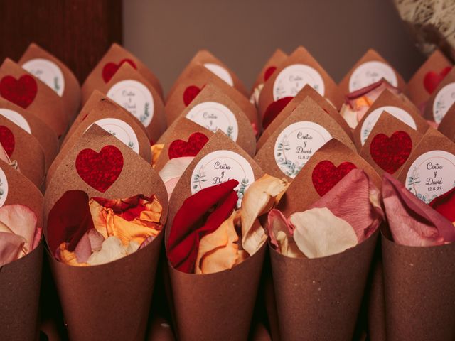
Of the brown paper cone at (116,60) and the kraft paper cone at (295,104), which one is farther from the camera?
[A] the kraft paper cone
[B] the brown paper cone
B
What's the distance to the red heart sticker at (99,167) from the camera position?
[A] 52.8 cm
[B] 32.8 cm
A
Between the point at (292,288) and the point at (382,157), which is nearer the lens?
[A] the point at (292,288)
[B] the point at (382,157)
A
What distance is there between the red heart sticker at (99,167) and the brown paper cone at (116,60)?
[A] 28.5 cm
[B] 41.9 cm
A
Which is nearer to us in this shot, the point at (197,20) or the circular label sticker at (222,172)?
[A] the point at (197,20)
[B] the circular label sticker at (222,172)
B
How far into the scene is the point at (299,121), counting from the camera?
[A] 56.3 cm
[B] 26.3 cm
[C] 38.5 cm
A
